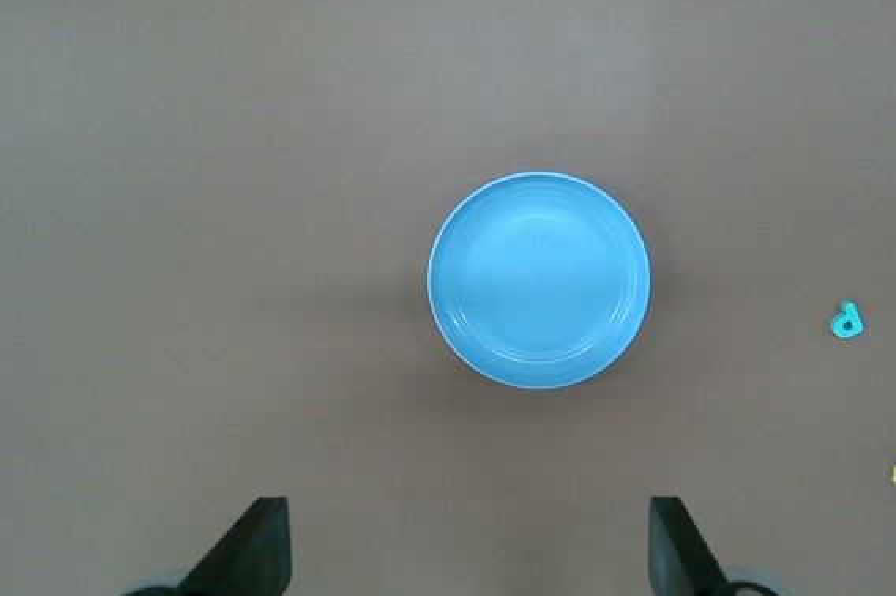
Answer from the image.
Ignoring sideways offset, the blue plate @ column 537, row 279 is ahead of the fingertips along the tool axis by 39.7 centimeters.
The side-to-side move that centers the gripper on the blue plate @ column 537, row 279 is 3.4 centimeters right.
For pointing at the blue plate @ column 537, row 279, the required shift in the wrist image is up.
